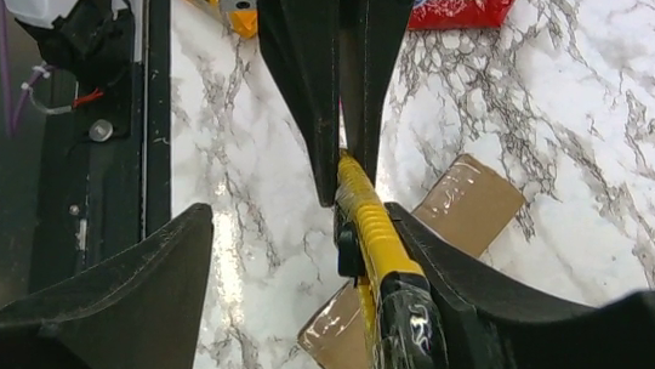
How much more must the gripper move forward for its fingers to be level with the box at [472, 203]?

0.161 meters

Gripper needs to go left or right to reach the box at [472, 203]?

right

